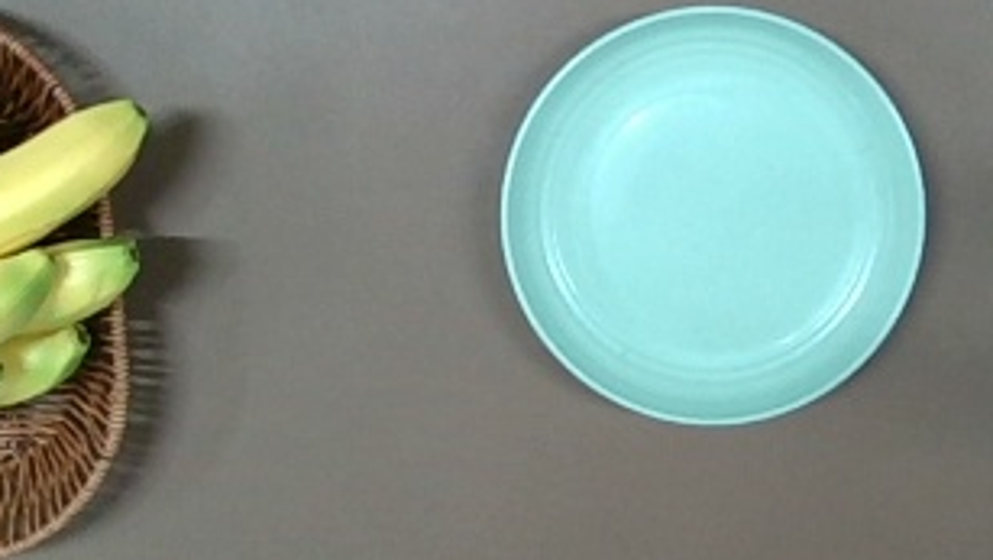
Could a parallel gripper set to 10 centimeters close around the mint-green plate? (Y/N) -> N.
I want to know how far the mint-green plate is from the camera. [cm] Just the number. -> 60.8
